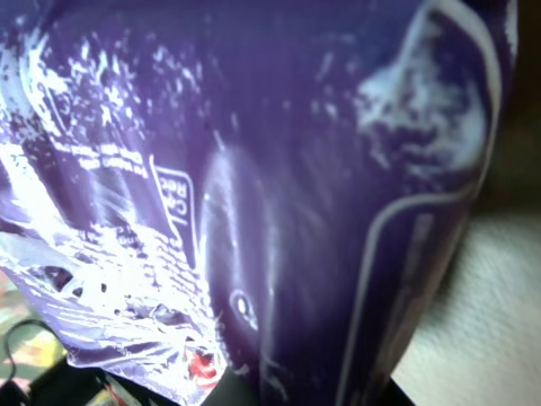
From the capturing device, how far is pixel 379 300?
6.3 cm

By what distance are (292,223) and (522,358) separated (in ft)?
0.254

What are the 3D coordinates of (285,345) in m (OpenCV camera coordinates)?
(0.003, 0.027, 0.070)

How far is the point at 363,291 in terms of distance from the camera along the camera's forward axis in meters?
0.063

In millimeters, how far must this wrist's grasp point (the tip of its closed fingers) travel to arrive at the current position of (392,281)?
42

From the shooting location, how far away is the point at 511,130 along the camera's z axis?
2.65 inches

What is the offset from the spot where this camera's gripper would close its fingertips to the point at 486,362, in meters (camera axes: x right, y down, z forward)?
(0.056, 0.012, 0.006)

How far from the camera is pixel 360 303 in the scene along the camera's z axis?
0.064m

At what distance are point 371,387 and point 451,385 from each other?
0.069 metres

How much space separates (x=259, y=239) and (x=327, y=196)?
0.055 feet

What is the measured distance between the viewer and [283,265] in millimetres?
68

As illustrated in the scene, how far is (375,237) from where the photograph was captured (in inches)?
2.36

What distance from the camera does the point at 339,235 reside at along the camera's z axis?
62mm

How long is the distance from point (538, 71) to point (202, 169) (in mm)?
64

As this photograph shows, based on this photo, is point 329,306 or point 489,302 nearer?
point 329,306

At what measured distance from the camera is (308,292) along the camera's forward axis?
0.067m

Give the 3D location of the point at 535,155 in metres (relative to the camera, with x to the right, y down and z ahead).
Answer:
(0.051, -0.009, 0.067)

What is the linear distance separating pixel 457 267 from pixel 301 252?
5.0 centimetres

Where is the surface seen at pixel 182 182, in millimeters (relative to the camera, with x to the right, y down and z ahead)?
(-19, -4, 80)

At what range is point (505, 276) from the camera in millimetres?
84

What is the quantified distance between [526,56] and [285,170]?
1.82 inches

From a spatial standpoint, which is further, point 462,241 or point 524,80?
point 462,241
